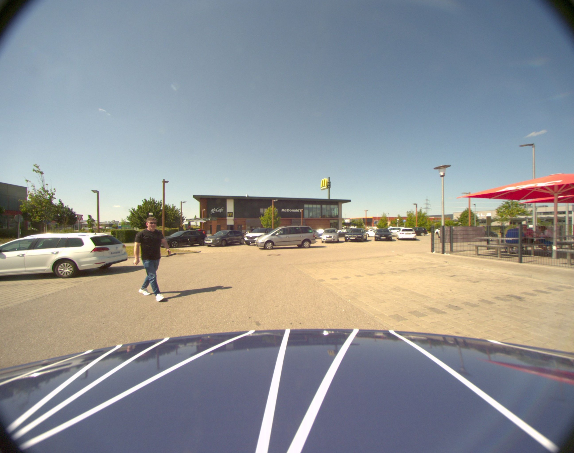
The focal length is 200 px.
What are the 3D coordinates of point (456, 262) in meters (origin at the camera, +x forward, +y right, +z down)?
(7.56, 6.33, 1.27)

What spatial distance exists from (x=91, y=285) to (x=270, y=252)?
9.25 metres

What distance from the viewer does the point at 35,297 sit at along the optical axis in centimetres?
528

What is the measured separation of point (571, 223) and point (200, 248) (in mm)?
25195

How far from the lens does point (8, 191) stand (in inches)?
1808

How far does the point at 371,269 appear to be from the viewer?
724cm

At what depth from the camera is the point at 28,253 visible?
653cm

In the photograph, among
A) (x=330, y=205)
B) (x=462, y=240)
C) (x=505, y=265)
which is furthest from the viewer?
(x=330, y=205)

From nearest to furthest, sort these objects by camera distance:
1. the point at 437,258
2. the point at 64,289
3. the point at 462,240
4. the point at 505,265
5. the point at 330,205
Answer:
1. the point at 64,289
2. the point at 505,265
3. the point at 437,258
4. the point at 462,240
5. the point at 330,205

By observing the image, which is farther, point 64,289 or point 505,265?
point 505,265

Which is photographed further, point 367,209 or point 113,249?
point 367,209

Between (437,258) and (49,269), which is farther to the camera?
(437,258)

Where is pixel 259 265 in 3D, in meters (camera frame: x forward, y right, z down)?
(8.58, -1.22, 1.59)

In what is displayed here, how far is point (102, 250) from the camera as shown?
7143 millimetres

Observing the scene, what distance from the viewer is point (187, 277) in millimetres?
6948

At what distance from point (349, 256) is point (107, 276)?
34.4ft

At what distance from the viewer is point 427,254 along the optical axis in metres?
11.0

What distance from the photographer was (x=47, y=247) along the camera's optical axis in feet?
22.6

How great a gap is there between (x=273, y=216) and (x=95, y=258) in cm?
2395

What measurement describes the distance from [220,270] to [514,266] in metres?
10.4

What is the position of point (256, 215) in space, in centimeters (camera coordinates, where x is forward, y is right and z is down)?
(5165, -817, -329)

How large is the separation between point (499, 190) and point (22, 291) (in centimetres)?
1672

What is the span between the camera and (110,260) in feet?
24.3
